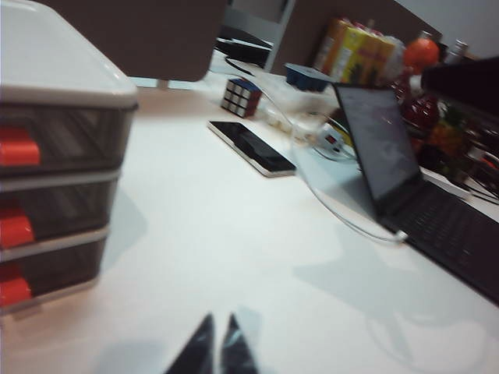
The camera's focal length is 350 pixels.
How much does the wrist need to advance for the fingertips to be even with the drawer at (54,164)?
Answer: Roughly 113 mm
How much lateral travel brings the tool tip in line with the drawer?
Answer: Left 103 mm
